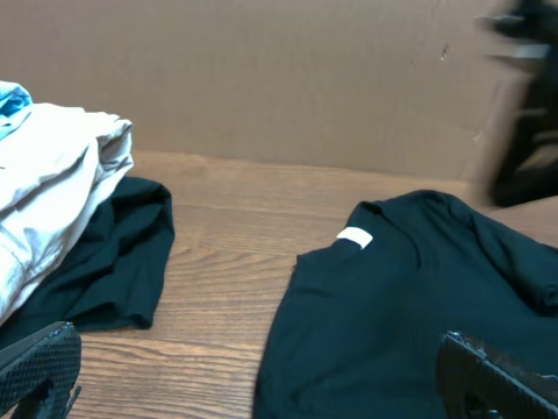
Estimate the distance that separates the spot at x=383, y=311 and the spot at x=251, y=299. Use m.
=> 0.122 meters
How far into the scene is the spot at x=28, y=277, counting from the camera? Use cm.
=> 24.4 centimeters
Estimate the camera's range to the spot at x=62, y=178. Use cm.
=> 28.8 centimeters
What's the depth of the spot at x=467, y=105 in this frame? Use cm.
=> 59.6 centimeters
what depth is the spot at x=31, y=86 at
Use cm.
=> 55.1 centimeters
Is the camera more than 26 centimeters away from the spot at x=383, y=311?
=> yes
